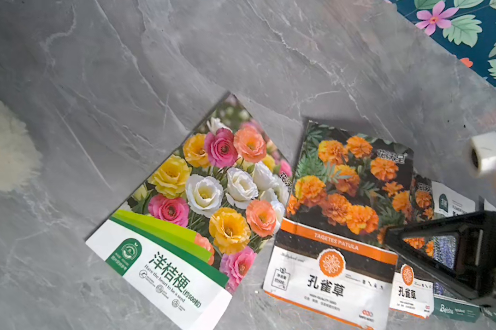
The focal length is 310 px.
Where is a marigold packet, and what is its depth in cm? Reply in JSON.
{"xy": [330, 271], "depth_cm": 31.3}
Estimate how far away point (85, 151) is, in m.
0.229
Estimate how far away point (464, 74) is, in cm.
54.1
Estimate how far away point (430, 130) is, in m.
0.462
